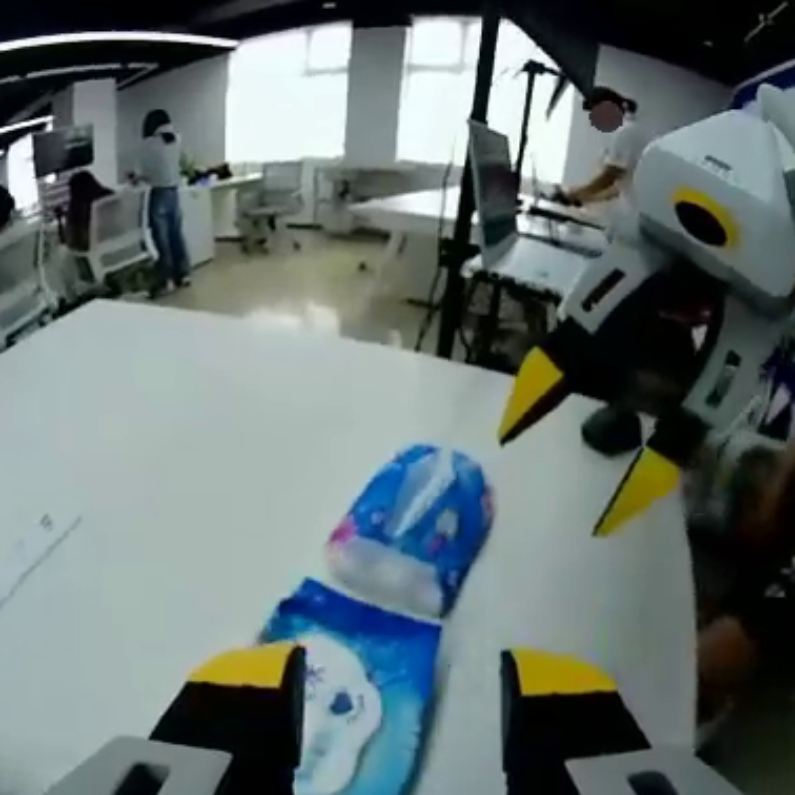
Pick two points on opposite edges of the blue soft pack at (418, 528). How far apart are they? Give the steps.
Real size ≈ 10.4 cm
Edge pixels: (358, 499), (477, 556)
Size in pixels = √((477 - 358)² + (556 - 499)²) = 132 px
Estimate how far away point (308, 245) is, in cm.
402.2
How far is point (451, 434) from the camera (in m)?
0.497
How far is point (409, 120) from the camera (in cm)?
353.3
